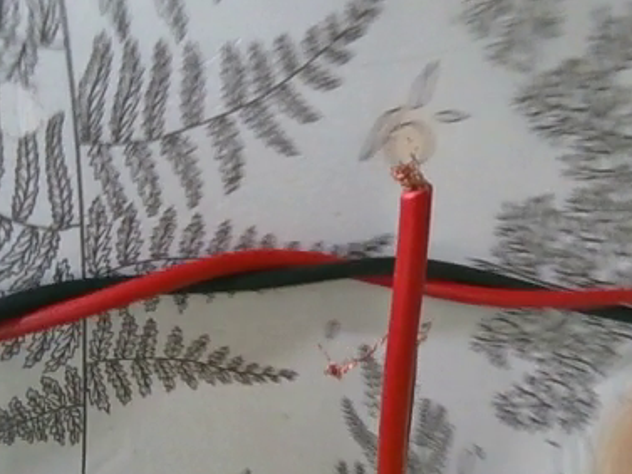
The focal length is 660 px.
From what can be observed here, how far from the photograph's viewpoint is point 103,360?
0.104 m

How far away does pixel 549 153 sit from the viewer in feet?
0.374

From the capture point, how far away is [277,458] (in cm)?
11.3

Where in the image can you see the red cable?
(406,344)

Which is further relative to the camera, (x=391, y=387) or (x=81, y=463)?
(x=81, y=463)

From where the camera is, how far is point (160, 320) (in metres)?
0.105

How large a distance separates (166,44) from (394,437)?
65 mm

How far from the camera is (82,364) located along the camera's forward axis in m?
0.104

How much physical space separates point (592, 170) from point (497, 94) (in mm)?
24

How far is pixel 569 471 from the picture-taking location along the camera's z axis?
12.7 centimetres

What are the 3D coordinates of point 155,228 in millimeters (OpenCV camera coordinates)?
(-24, -1, 103)

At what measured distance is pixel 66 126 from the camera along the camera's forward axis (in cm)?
9.8

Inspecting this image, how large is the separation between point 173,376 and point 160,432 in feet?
0.033

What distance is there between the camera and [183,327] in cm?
10.6

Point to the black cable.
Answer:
[493, 277]

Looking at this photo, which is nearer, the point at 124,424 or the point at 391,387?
the point at 391,387

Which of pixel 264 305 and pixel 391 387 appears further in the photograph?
pixel 264 305

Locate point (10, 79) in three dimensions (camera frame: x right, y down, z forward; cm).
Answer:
(-4.2, -2.1, 9.6)

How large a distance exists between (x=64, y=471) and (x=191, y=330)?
1.20 inches
